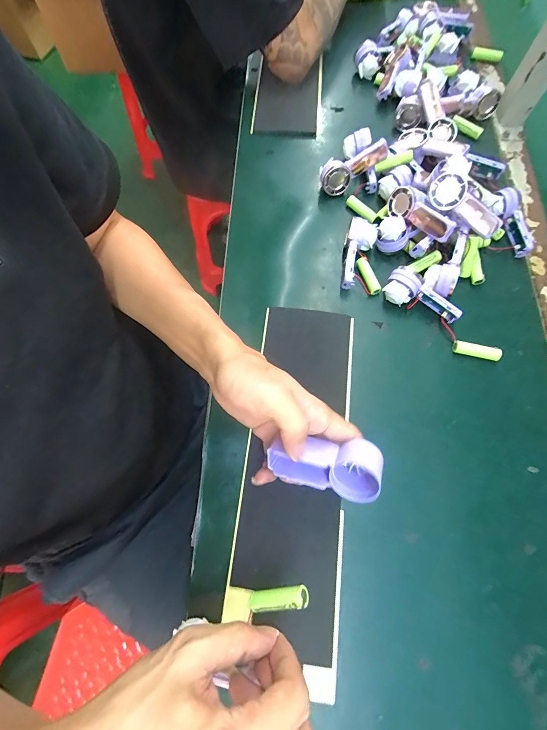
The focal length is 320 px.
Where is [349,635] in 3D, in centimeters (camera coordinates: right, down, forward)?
(7.3, 25.8, 30.7)

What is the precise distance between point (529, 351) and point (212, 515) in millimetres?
412

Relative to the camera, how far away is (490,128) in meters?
0.52

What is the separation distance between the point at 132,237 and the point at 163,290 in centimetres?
8.8

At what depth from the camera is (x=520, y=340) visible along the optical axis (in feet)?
1.28

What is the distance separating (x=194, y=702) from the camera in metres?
0.17

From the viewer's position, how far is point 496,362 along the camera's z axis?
378mm

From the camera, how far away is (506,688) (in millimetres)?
282

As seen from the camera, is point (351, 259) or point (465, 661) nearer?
point (465, 661)

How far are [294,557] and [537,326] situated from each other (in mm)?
396

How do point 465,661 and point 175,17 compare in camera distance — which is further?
point 175,17

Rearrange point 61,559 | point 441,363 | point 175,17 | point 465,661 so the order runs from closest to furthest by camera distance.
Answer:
point 465,661 < point 441,363 < point 61,559 < point 175,17

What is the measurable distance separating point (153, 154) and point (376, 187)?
1.34 metres

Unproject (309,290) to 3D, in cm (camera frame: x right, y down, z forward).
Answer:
(4.8, -9.8, 42.6)

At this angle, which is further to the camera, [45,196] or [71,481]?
[71,481]

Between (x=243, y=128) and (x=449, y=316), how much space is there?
0.45 metres

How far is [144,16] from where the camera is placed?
53.8 cm

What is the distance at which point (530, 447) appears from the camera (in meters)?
0.35

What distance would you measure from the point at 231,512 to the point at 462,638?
240 millimetres

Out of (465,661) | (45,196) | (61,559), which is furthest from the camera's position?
(61,559)

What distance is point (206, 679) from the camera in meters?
0.18

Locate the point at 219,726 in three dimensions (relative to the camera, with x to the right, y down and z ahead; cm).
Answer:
(-2.6, 17.5, 15.7)

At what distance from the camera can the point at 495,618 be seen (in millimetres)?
299
